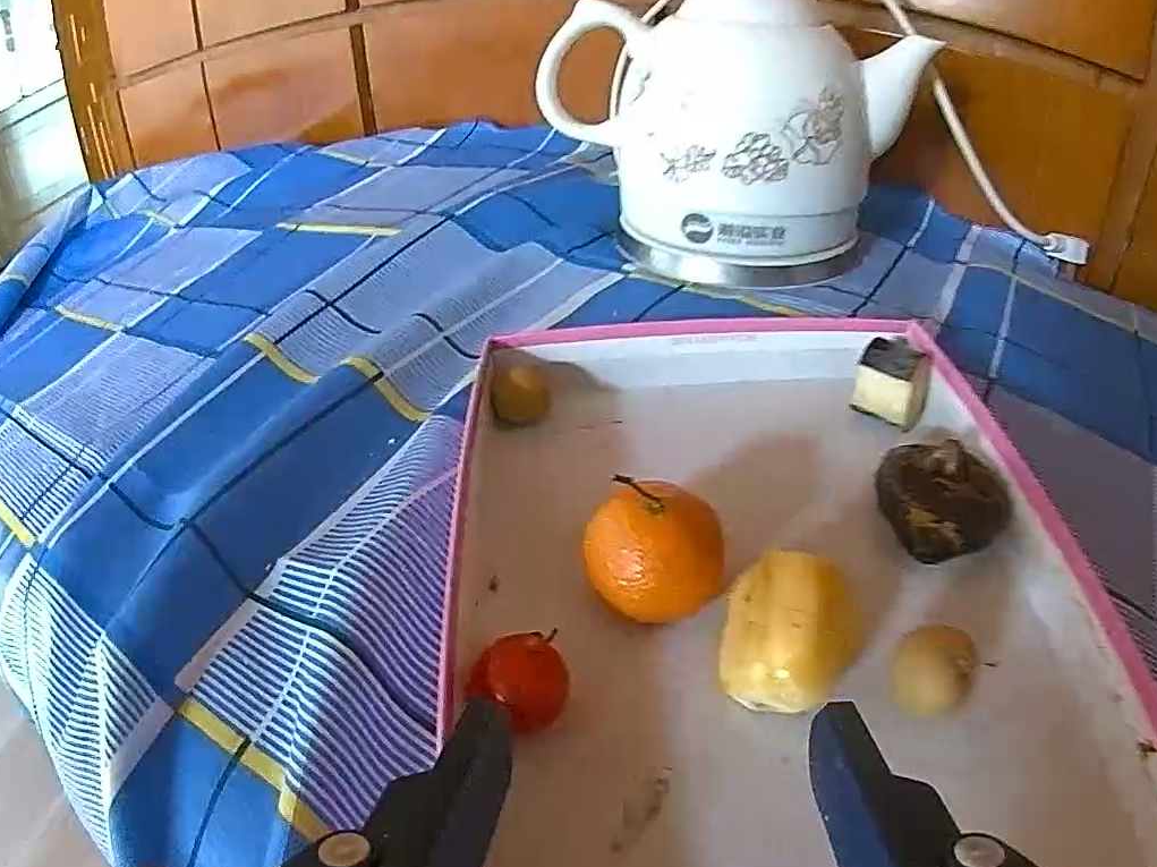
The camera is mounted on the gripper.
Which side of the small red tomato @ 521,670 is the inner side, facing the yellow chunk @ 791,623, in the image, left or right?
right

If the small red tomato @ 521,670 should be pushed toward the white kettle @ 748,127, do the fingers go on its left or right side in the camera image?
left

If the white kettle @ 748,127 had been mistakenly moved to exactly where the dark brown fruit @ 943,501 is, which way would it need to go back in the image, left or right?
left

Suppose the dark brown fruit @ 943,501 gets bumped leftward in the photo. Does that move it toward the centre?
yes

